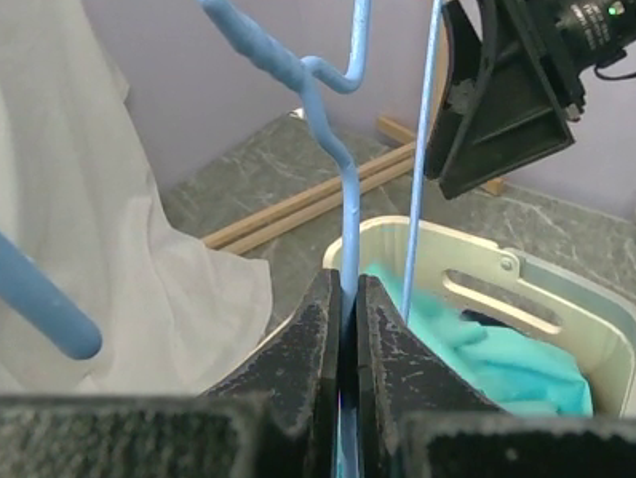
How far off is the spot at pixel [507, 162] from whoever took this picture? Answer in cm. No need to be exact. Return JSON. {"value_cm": 38}
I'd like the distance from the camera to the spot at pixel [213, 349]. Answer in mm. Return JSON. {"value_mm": 714}
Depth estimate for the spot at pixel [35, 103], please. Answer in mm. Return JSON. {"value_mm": 590}
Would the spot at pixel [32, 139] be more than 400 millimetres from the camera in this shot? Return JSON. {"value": true}
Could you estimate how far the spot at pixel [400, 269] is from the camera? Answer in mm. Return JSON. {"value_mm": 588}
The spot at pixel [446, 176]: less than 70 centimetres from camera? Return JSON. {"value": true}
